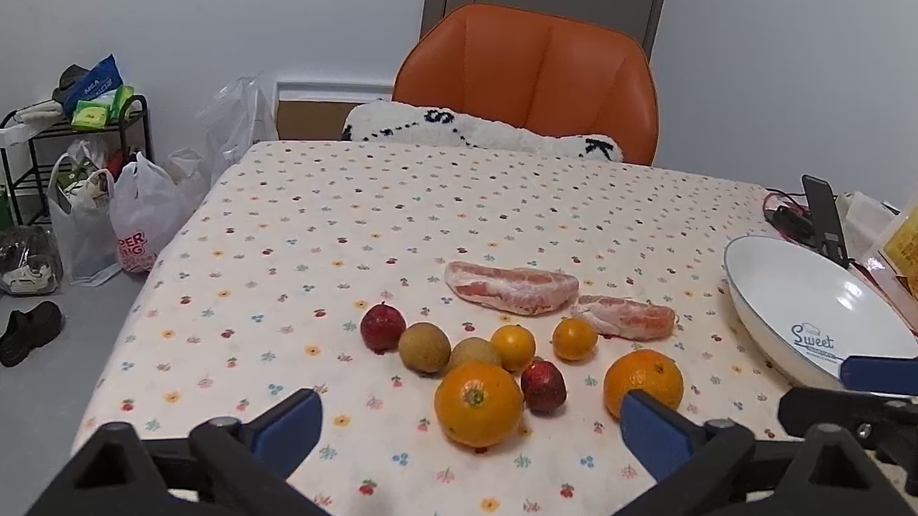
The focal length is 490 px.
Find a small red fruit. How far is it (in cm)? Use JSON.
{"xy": [384, 324], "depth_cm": 25.7}
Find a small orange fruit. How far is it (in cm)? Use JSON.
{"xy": [476, 398], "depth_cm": 20.6}
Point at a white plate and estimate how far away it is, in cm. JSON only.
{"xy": [807, 311], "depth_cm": 35.8}
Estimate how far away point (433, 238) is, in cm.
37.2
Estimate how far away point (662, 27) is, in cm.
159.7
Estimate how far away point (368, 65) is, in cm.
157.5
